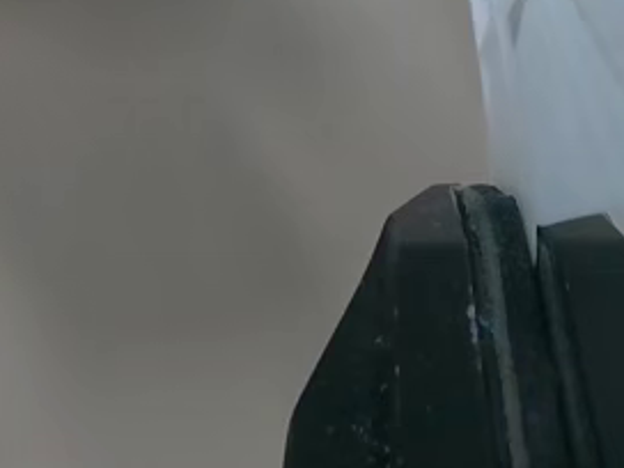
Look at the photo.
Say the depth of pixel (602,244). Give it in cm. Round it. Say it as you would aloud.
seven centimetres

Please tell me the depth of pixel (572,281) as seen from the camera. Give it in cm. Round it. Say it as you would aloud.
seven centimetres

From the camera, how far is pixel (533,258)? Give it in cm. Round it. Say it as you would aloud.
seven centimetres

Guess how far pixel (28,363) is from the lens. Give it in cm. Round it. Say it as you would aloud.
twenty centimetres

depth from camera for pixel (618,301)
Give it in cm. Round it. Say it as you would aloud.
seven centimetres

